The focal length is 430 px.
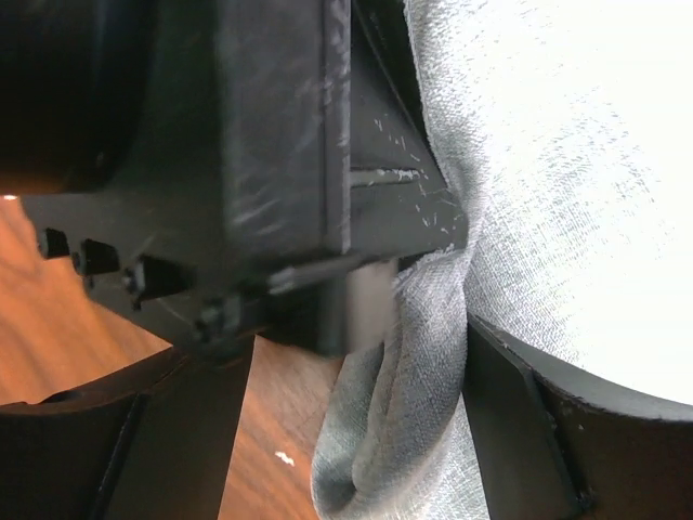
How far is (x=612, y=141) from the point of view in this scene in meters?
0.13

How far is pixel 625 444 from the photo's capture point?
0.06 metres

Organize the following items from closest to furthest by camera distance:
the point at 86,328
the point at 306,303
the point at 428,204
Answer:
the point at 306,303 < the point at 428,204 < the point at 86,328

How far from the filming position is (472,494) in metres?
0.16

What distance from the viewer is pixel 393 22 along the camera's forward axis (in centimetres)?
8.1

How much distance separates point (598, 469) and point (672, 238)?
10.7 centimetres

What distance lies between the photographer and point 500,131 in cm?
13.2

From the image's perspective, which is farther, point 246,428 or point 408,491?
point 246,428

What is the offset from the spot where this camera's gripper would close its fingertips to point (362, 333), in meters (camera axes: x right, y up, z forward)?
(0.002, 0.011, -0.107)

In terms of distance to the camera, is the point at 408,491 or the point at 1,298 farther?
the point at 1,298

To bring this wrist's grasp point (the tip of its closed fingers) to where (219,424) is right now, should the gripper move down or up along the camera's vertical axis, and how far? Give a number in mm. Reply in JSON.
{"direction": "down", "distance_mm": 25}

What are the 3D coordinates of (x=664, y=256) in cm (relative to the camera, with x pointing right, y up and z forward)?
(10.0, 0.3, 13.7)

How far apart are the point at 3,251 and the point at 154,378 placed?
134 mm

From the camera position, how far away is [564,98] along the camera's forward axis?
132 millimetres

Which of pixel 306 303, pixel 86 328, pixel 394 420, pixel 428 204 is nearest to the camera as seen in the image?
pixel 306 303

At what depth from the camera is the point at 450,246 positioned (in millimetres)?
128

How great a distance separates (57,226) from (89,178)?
0.087 feet

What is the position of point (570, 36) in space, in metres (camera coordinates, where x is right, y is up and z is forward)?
(0.064, 0.069, 0.126)

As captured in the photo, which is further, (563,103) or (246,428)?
(246,428)

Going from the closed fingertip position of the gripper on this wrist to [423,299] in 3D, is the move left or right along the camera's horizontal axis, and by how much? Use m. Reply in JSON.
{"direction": "right", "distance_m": 0.023}

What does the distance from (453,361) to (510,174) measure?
0.06 m

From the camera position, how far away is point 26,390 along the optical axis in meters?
0.18

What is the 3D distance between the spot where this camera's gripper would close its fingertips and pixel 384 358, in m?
0.02

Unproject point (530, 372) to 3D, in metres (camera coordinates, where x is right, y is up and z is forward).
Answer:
(0.037, -0.022, 0.089)

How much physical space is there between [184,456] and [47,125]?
0.07 metres

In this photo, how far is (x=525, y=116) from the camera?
0.13m

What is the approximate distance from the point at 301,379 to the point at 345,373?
0.02 meters
